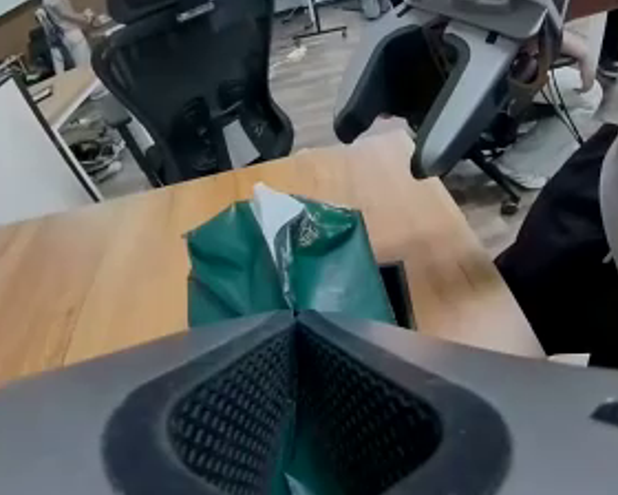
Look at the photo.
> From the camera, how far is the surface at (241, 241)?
0.140 m
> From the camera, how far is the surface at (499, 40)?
0.155 m
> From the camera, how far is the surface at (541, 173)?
1.339 m
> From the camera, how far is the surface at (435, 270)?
0.385 m
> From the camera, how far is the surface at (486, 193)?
1.417 m
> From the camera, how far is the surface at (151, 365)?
0.080 m
